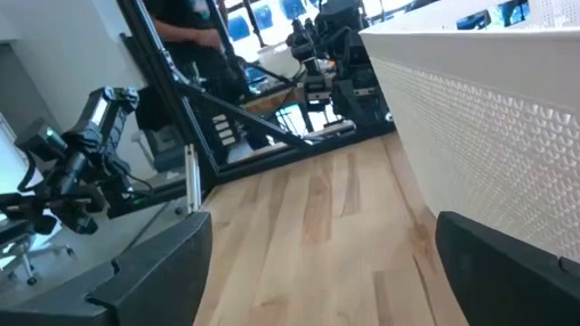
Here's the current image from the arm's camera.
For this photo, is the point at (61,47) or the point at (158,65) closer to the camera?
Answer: The point at (158,65).
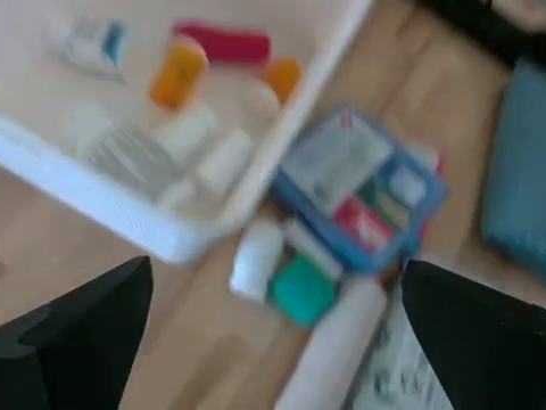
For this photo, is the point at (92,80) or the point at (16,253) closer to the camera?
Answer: The point at (16,253).
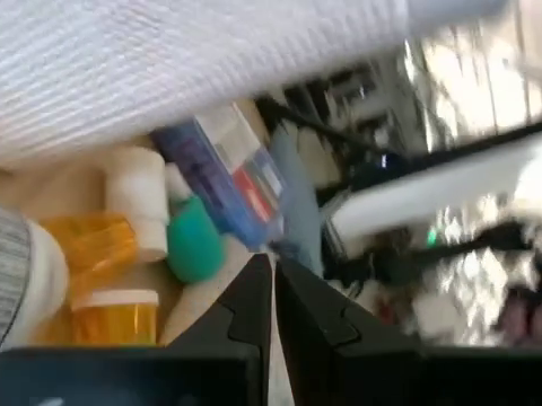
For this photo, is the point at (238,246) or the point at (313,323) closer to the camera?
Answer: The point at (313,323).
